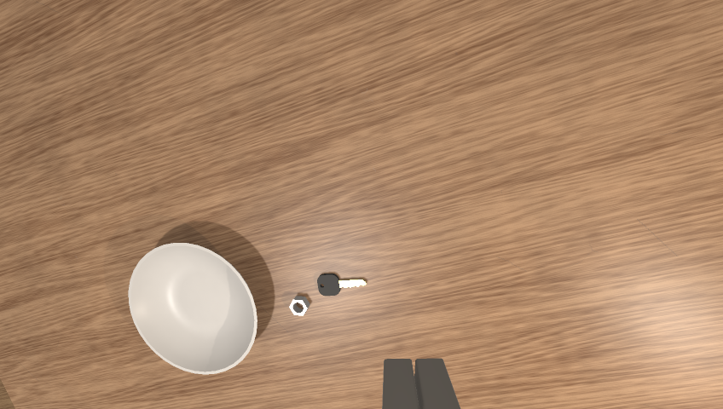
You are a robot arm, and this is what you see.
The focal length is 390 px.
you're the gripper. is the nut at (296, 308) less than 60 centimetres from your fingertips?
Yes
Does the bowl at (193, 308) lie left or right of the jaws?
left
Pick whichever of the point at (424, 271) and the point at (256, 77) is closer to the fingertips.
point at (424, 271)
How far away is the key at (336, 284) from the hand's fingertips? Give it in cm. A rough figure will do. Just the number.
28
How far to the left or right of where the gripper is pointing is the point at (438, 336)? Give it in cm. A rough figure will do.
6 to the right
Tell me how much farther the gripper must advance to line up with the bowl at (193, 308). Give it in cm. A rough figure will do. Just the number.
26
